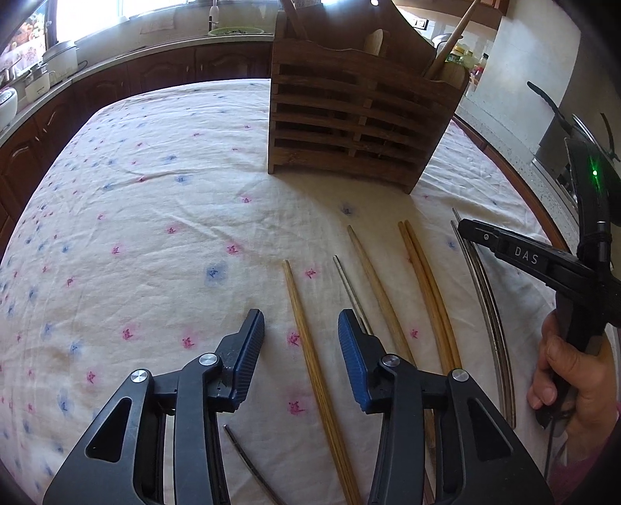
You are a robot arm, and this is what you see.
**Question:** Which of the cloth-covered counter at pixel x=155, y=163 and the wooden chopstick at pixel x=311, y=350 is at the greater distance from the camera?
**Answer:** cloth-covered counter

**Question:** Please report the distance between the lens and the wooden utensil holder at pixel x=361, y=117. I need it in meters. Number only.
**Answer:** 0.155

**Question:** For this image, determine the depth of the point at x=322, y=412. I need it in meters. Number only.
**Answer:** 0.101

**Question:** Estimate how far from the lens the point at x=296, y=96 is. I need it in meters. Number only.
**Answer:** 0.143

